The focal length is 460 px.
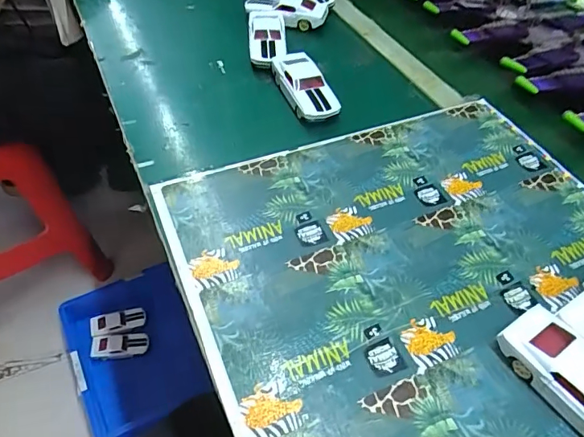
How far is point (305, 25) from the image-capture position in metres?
0.714

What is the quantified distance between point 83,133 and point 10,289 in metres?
0.505

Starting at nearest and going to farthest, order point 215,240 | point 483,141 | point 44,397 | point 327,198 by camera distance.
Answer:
point 215,240, point 327,198, point 483,141, point 44,397

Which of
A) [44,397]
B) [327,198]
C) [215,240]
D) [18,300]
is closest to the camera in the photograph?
[215,240]

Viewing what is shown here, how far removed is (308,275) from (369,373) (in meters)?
0.105

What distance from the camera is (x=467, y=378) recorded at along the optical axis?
14.53 inches

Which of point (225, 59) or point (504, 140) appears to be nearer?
point (504, 140)

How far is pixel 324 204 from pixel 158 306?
0.827 meters

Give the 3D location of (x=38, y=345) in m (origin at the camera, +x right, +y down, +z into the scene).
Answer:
(-0.726, 0.363, 1.304)

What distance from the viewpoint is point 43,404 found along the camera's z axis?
43.33 inches

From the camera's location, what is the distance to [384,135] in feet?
1.846

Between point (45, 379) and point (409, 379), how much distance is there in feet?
3.441

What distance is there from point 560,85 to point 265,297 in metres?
0.510

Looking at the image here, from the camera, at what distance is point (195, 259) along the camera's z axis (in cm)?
43.4

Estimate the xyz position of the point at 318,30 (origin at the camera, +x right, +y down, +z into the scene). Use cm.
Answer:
(4.2, -29.4, 70.9)

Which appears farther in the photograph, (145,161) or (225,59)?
(225,59)

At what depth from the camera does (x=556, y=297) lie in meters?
0.420

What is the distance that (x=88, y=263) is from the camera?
1.284 m

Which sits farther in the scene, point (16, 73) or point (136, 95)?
point (16, 73)

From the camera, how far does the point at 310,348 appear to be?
1.246ft

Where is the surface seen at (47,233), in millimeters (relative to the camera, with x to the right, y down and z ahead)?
(-567, 35, 1059)

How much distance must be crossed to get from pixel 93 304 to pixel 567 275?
108.6cm

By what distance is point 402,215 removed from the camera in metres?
0.479
